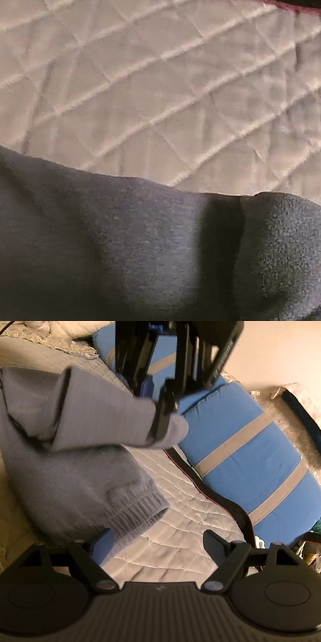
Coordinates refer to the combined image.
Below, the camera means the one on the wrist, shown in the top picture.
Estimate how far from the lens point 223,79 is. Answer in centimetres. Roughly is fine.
35 centimetres
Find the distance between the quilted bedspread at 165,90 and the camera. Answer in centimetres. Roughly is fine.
33 centimetres
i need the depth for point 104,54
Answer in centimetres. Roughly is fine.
33 centimetres
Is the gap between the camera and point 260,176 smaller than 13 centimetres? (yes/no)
no
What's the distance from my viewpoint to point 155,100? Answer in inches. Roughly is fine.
13 inches
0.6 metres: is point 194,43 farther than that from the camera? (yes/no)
no
